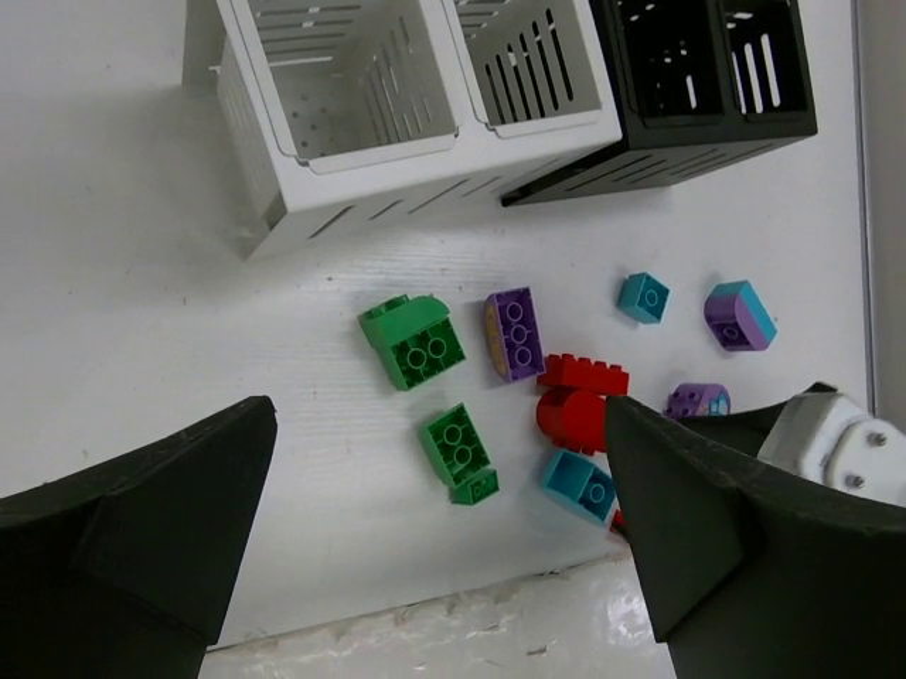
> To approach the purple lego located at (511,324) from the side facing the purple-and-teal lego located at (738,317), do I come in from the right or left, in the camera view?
right
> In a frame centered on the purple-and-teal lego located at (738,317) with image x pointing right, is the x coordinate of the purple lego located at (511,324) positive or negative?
negative
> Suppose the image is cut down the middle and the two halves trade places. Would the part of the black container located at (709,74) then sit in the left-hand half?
yes
